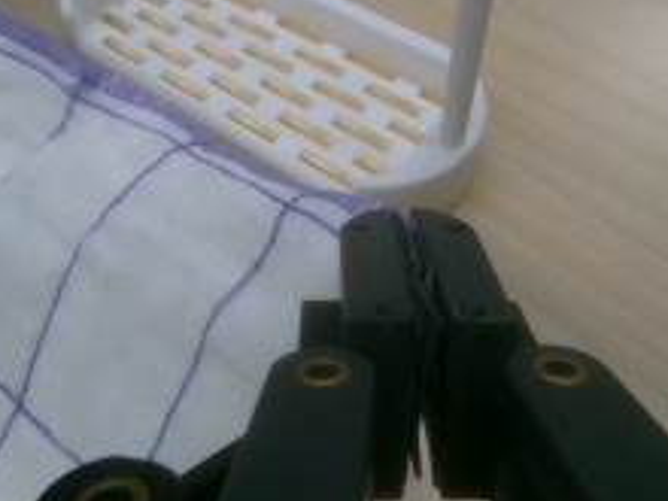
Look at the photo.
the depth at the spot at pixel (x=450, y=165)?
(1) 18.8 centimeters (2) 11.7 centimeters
(1) 18.8 centimeters
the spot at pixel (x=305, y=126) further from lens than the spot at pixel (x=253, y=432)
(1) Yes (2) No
(1) Yes
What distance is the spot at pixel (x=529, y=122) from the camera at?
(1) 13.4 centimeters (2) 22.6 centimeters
(2) 22.6 centimeters
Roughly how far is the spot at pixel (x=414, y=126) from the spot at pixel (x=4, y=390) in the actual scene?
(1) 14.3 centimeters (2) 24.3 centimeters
(1) 14.3 centimeters
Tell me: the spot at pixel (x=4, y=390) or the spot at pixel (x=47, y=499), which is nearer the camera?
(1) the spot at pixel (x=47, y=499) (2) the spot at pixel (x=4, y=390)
(1) the spot at pixel (x=47, y=499)
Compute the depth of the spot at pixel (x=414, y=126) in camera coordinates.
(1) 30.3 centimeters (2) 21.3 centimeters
(2) 21.3 centimeters
